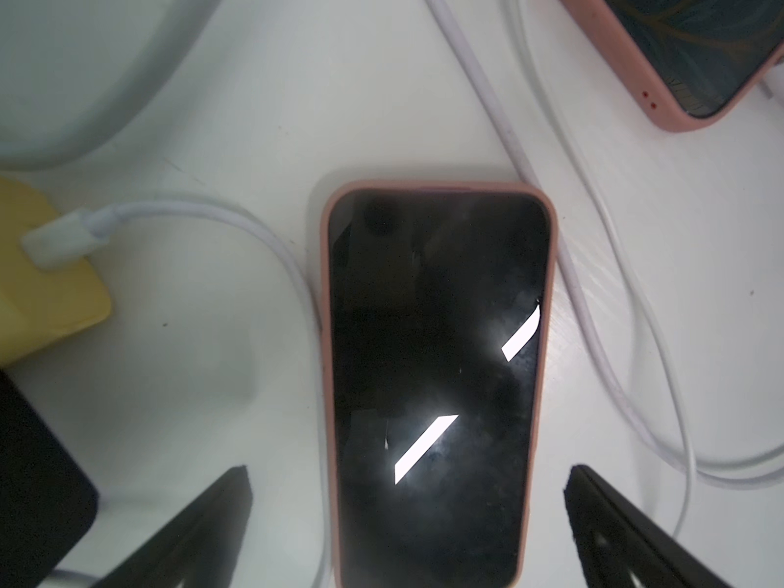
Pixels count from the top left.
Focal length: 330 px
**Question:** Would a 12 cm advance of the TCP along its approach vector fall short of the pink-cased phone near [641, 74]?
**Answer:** Nope

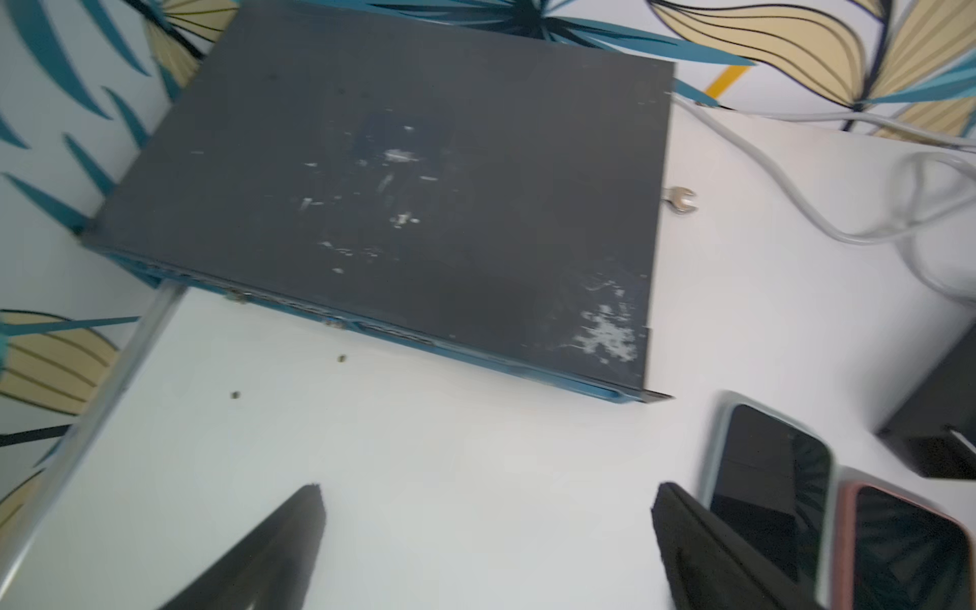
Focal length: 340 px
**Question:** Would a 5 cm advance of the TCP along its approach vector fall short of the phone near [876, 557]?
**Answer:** Yep

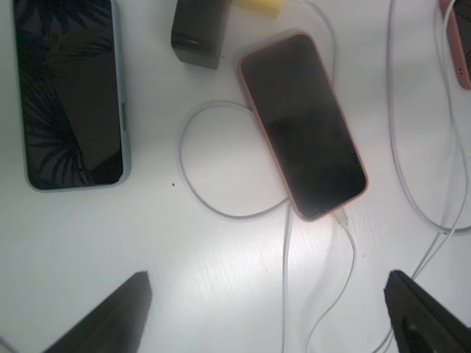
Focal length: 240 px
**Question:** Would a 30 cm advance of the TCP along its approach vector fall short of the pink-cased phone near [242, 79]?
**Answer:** Nope

